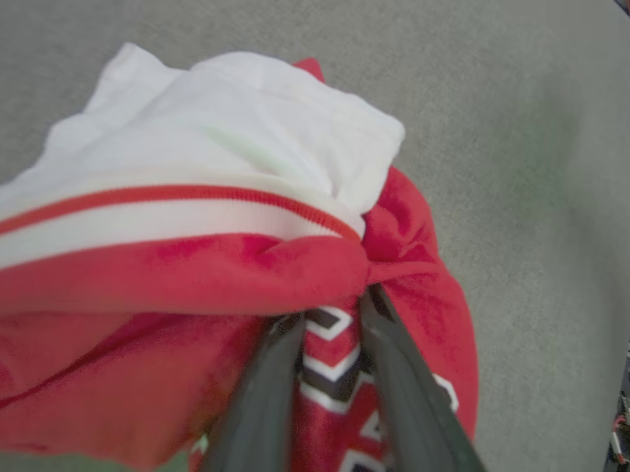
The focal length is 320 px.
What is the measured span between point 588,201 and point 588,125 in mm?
79

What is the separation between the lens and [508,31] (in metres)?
0.266

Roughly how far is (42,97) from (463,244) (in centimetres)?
23.5

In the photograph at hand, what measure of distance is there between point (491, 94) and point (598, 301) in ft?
0.576

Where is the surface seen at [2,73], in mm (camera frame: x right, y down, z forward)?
(-154, -80, 157)

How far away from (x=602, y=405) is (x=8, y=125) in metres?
0.390

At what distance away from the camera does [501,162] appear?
218mm

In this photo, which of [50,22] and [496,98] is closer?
[50,22]

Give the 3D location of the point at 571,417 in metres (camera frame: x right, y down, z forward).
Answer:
(0.166, 0.118, 0.198)

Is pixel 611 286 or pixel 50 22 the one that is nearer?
pixel 50 22

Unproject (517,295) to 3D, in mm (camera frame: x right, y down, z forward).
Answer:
(127, 38, 198)

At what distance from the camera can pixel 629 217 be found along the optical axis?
0.266m

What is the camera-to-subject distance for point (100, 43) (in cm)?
17.1

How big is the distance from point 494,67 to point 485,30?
0.135 ft

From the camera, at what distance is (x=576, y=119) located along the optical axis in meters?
0.265

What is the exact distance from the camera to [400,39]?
22.1 cm

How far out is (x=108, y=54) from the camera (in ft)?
0.557

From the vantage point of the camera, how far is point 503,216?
0.679 ft

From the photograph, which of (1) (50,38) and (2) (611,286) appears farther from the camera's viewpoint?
(2) (611,286)

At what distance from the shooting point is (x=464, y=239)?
0.629 ft

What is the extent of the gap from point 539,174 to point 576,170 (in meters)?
0.051
